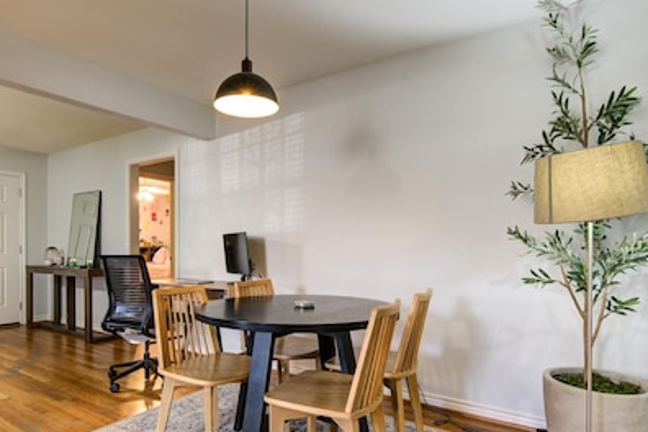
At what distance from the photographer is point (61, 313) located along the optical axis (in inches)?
214

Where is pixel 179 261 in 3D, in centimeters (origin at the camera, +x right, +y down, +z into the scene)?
(-160, 50, 450)

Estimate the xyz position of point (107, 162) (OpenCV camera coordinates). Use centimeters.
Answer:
(-276, -66, 521)

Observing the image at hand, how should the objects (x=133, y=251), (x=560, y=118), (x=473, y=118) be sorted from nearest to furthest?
1. (x=560, y=118)
2. (x=473, y=118)
3. (x=133, y=251)

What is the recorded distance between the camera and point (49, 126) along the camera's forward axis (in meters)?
4.58

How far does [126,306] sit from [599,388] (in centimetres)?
321

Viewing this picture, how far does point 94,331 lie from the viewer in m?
4.80

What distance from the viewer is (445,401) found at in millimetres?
2915

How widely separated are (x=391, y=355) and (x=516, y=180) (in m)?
1.36

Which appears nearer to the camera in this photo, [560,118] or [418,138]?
[560,118]

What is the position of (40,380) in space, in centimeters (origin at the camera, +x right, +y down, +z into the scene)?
(-231, 133, 313)

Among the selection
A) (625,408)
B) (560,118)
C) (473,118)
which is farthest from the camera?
(473,118)

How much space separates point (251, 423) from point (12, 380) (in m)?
2.54

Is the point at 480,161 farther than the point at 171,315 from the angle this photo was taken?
Yes

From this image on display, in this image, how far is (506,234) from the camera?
9.22 feet

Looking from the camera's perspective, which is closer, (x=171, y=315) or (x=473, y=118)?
(x=171, y=315)

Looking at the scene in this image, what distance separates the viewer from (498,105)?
2908 millimetres

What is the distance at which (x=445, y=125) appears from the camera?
3.06 m

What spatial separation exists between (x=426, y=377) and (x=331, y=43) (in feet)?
7.91

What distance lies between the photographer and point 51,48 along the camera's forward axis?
114 inches

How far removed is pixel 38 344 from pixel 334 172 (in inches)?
149

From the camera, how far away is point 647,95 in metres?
2.53

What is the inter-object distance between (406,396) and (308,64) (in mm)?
2560
